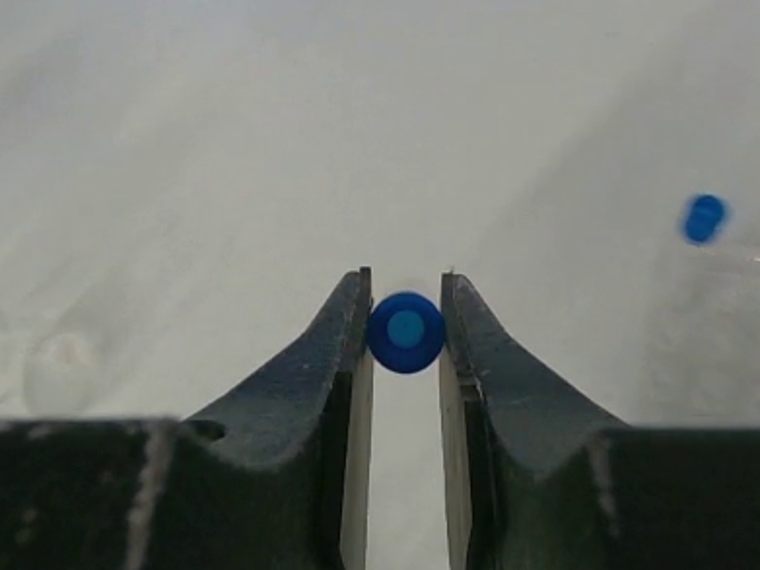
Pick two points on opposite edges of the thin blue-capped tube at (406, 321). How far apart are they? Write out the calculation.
Physical span ≈ 1.4 cm
Endpoints: (406, 292), (406, 374)
Span in the image = 374 - 292 = 82 px
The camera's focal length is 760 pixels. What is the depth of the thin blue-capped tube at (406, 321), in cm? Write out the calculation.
Distance = focal length · physical span / span in the image = 760 · 1.4 / 82 = 13.0 cm
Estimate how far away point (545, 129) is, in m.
0.37
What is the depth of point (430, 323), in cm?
12.8
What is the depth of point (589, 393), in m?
0.32
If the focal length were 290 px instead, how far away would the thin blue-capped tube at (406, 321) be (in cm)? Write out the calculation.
Distance = focal length · physical span / span in the image = 290 · 1.4 / 82 = 5.0 cm
